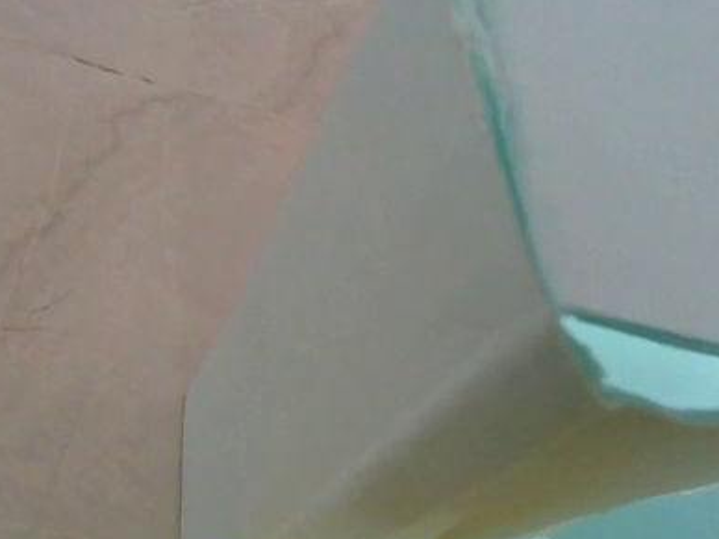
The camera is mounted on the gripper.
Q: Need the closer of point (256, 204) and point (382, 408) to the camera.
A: Point (382, 408).
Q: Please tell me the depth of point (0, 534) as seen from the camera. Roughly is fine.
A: 110 millimeters.
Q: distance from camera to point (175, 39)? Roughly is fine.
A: 179 millimeters.
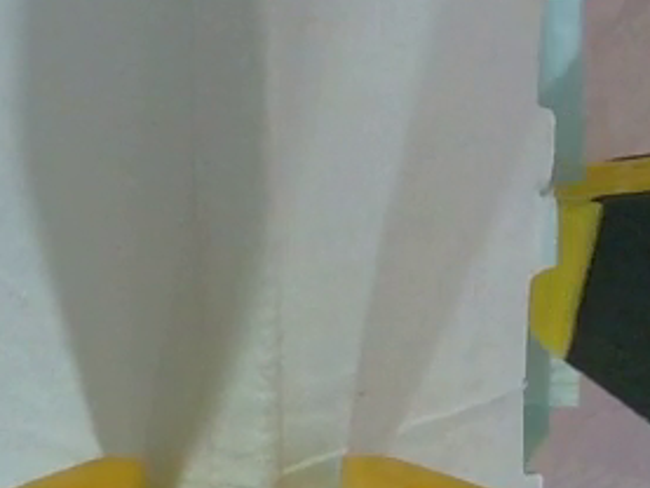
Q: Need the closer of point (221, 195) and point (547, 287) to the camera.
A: Point (221, 195).
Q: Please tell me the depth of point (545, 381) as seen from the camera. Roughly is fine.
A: 222 millimeters.
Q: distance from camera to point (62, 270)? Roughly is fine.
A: 106 millimeters.
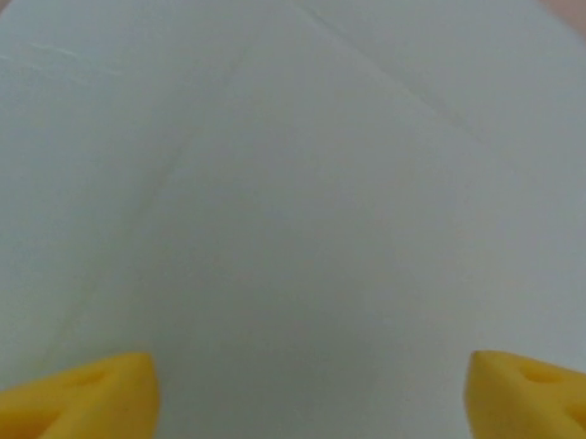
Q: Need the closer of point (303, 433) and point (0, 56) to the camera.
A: Point (0, 56).
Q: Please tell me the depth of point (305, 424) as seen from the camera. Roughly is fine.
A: 116 millimeters.
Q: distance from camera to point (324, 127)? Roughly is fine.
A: 112 millimeters.
